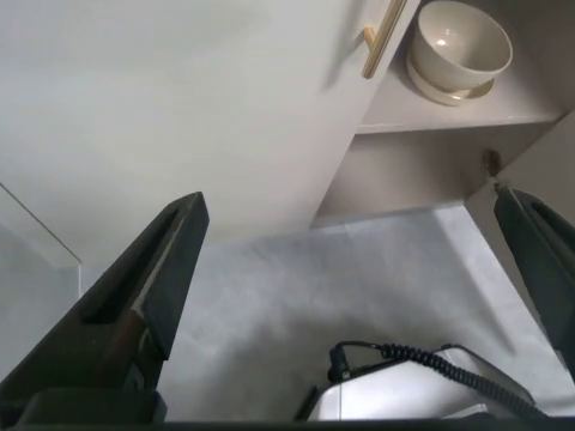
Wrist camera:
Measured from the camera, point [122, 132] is 39 centimeters away.
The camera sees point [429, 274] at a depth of 87 centimeters.
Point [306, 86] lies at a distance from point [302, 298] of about 52 centimeters.
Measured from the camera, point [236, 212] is 62 centimeters away.
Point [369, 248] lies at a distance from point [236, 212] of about 38 centimeters.
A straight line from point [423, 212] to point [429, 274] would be 16 centimeters long.
